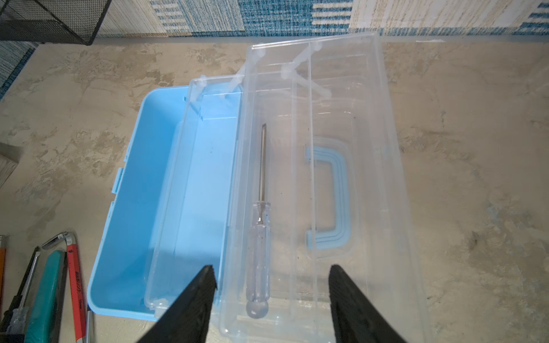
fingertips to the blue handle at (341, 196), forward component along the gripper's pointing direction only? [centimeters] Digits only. 16
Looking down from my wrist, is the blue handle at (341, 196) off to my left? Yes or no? no
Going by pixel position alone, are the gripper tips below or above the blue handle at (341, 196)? below
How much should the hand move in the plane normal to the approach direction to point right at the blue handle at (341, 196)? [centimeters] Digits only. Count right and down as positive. 10, 6
